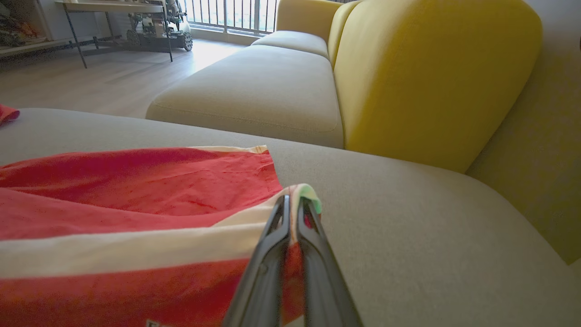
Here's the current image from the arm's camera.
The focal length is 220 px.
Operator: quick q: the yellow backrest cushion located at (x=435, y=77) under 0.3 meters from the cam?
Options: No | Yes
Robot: No
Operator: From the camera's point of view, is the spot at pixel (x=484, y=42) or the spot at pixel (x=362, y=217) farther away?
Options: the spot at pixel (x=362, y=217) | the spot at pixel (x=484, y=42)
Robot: the spot at pixel (x=484, y=42)
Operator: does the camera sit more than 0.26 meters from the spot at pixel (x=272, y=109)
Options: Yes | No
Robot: Yes
